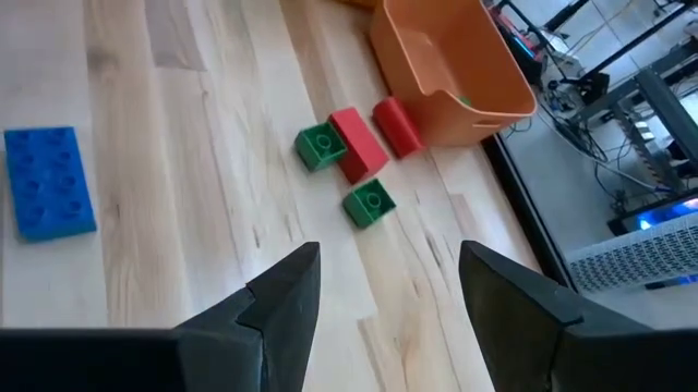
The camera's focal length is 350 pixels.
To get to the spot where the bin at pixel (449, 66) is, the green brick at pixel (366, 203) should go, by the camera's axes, 11.8 cm to the right, 18.1 cm up and 17.7 cm forward.
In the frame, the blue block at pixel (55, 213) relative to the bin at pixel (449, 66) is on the left.
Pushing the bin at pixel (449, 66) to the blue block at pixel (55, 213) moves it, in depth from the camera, closer
